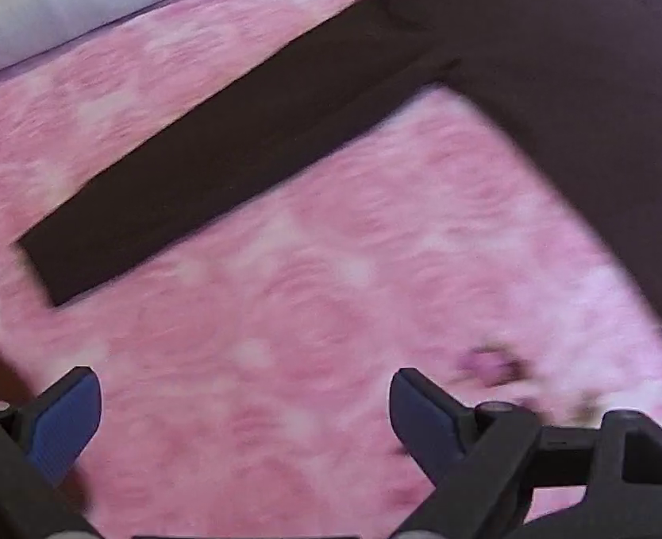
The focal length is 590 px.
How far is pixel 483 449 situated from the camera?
88 millimetres

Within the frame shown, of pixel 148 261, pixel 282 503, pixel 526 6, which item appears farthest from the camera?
pixel 526 6

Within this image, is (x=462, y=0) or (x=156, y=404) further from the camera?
(x=462, y=0)

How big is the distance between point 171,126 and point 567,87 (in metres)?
0.403

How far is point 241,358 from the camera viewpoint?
42.0 centimetres

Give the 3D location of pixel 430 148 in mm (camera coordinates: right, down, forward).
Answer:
(90, -107, 515)

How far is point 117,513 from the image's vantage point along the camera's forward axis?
354mm

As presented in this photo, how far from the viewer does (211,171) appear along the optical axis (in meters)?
0.530

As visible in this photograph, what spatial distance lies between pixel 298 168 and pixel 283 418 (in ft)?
0.752

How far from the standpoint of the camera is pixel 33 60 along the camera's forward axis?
665mm

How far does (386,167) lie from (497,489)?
450 mm

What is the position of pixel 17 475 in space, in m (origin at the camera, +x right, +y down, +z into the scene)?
(-0.043, 0.030, 0.071)

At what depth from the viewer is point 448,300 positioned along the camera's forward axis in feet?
1.438

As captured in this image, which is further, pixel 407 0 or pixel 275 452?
pixel 407 0

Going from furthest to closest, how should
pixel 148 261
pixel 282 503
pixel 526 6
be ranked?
pixel 526 6
pixel 148 261
pixel 282 503

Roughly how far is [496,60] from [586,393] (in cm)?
34.6

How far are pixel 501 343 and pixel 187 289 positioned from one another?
9.62 inches

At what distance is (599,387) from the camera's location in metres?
0.386

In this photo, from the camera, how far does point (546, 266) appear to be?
1.451ft

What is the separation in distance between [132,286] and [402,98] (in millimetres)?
304

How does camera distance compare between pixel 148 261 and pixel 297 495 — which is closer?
pixel 297 495

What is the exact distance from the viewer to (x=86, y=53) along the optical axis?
26.04 inches

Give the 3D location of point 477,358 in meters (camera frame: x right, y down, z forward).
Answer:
(0.106, 0.063, 0.411)
